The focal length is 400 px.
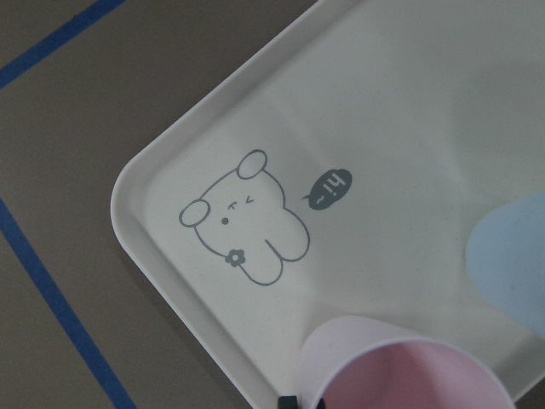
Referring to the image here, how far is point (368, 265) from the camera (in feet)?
0.70

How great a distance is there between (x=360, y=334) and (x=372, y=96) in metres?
0.13

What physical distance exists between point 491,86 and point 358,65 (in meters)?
0.07

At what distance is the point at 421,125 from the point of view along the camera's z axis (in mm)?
218

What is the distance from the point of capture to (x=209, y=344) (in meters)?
0.21

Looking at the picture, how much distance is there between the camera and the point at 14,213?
22.3 cm

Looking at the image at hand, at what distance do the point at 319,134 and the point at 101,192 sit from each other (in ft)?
0.41

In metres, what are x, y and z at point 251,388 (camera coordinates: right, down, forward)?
(-0.011, 0.096, 0.209)

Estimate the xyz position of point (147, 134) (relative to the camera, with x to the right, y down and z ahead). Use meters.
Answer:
(-0.070, -0.041, 0.223)

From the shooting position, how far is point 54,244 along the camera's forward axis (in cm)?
22.1

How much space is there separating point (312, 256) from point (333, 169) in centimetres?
4.9

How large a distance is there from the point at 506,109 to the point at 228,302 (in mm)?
186

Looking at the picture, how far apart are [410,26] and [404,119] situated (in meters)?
0.05

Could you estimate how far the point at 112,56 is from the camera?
0.739ft

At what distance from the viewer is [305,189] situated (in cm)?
21.8

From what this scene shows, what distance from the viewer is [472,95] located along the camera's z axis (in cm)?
21.8

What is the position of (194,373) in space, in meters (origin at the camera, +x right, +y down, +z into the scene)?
(-0.043, 0.091, 0.216)

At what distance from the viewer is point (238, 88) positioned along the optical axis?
8.54 inches
